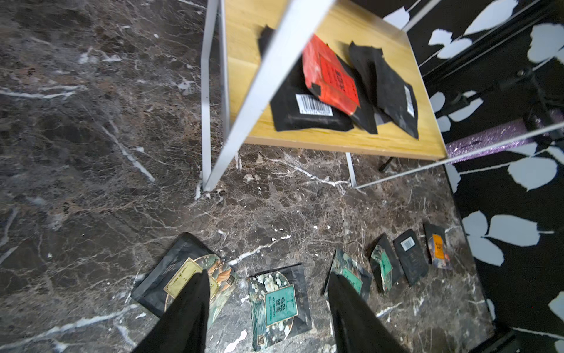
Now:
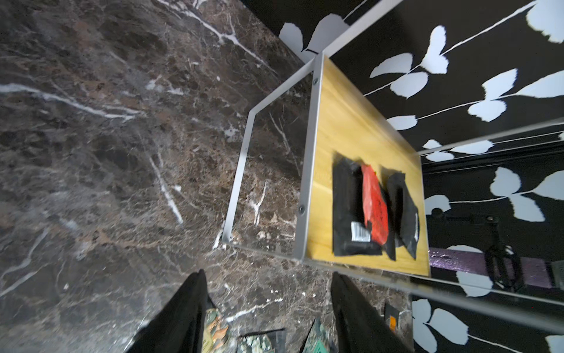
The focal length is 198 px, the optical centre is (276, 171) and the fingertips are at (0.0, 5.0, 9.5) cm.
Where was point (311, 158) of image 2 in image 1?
[221, 33]
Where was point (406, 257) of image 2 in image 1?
[402, 137]
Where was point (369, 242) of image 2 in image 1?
[332, 116]
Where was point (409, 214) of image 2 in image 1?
[390, 84]
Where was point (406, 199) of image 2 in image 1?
[383, 70]
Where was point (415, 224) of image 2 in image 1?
[406, 98]
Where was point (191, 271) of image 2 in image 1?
[177, 223]
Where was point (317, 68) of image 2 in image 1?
out of view
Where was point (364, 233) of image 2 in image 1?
[320, 106]
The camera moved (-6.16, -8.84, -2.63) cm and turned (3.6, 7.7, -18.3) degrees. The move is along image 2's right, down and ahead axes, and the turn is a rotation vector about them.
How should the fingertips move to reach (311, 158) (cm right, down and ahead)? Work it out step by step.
Same point in image 1: (221, 33)
Lens distortion: small
Without the rotation = (221, 33) rotated by (-3.6, -7.7, 18.3) degrees = (239, 33)
Parallax in y = 33 − 158 = -125 px
Pixels from centre = 33 − 171 = -138 px
Depth = (focal length × move down − pixels from centre × move ahead) ÷ parallax = (198 × (-8.84) − (-138) × (-2.63)) ÷ (-125) = (-1750.32 − 362.94) ÷ (-125) = -2113.26 ÷ (-125) = 16.9 cm
Right of the camera = (x − centre x) × depth ÷ focal length = (311 − 276) × 16.9 ÷ 198 = 3.0 cm
Down from the camera = (y − centre y) × depth ÷ focal length = (158 − 171) × 16.9 ÷ 198 = -1.1 cm
Offset = (right, down, depth) − fingertips = (3.0, -1.1, 16.9) − (0.0, 5.0, 9.5) = (3.0, -6.1, 7.4) cm
Would closing now pinch that exact spot? no
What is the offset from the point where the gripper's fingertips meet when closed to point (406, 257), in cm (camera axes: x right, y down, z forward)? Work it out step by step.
Same point in image 1: (402, 137)
Lens distortion: small, but non-square pixels can throw off triangulation
Depth by eye ≈ 26.6 cm
Right of the camera ≈ 17.4 cm
Down from the camera ≈ 10.8 cm
Offset = (right, down, depth) − fingertips = (17.4, 10.8, 26.6) − (0.0, 5.0, 9.5) = (17.4, 5.8, 17.1) cm
Would closing now pinch that exact spot? no
